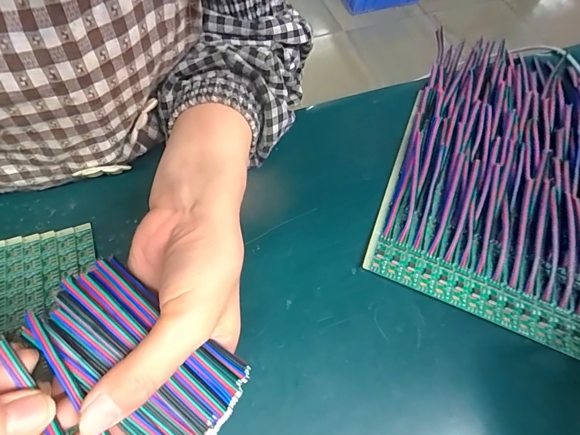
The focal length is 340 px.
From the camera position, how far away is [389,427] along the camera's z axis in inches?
8.74

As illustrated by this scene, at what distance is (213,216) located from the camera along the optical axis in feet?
0.556

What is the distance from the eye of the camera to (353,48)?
4.772 ft

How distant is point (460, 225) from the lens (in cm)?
28.3

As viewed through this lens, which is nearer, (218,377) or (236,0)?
(218,377)

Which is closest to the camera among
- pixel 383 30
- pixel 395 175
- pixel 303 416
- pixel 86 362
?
pixel 86 362

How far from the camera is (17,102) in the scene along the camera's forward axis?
0.160m

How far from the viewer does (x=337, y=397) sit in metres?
0.226

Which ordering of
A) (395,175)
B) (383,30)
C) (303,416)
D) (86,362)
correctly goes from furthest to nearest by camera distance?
(383,30), (395,175), (303,416), (86,362)

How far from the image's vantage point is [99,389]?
0.450 feet

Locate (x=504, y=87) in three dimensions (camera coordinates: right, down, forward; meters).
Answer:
(0.198, -0.122, 0.342)

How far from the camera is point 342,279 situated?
25.9 centimetres

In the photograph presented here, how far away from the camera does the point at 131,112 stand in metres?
0.212

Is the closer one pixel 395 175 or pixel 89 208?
pixel 89 208

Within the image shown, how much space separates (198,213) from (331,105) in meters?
0.219

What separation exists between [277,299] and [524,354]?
0.175 m

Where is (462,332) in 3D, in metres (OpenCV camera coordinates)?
(0.119, 0.081, 0.252)

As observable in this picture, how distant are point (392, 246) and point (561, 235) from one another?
0.127 meters

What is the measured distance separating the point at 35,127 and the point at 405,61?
134.1 centimetres

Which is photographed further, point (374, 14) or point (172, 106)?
point (374, 14)

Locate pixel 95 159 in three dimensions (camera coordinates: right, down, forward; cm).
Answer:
(-13.8, -4.1, 22.5)

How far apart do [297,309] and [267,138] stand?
0.132m

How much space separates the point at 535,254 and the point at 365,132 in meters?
0.163
